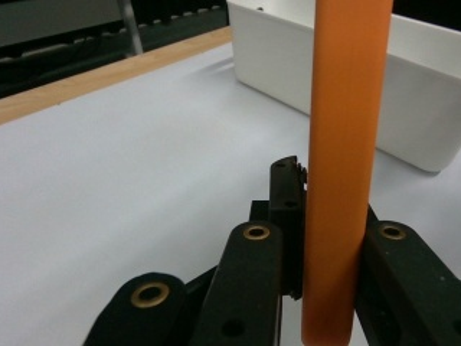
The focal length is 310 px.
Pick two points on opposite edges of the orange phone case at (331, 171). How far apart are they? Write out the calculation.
True size ≈ 1.3 cm
Opposite edges: (308, 171), (370, 173)
Size in the image = √((370 − 308)² + (173 − 171)²) = 62 px
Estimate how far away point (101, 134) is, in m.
0.306
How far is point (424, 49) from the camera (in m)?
0.315
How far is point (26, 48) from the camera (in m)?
1.707
